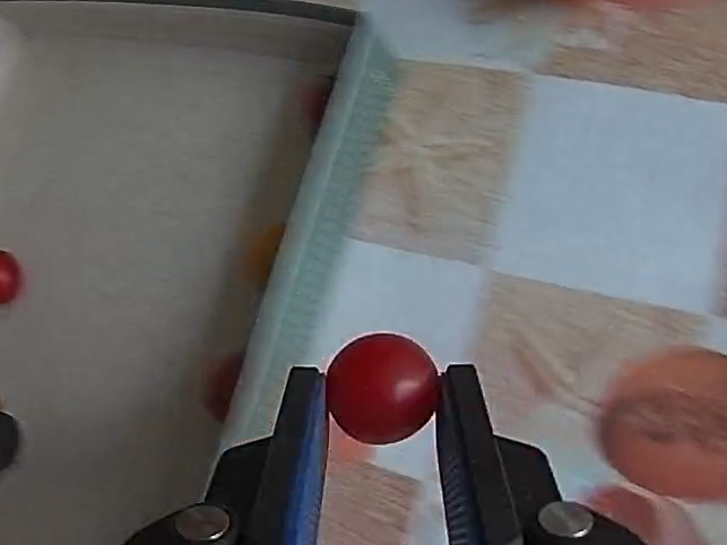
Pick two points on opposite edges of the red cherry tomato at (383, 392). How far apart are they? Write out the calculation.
True size ~ 2.0 cm
Opposite edges: (383, 332), (383, 444)
Size in pixels = 444 - 332 = 112 px
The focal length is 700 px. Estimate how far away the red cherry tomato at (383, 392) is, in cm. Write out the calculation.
Depth = focal length * true size / size in pixels = 700 * 2.0 / 112 = 12.5 cm
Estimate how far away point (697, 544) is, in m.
0.157
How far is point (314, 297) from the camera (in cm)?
20.5
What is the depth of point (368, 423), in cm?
11.6
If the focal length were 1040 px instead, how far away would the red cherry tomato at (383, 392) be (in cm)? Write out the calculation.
Depth = focal length * true size / size in pixels = 1040 * 2.0 / 112 = 18.6 cm
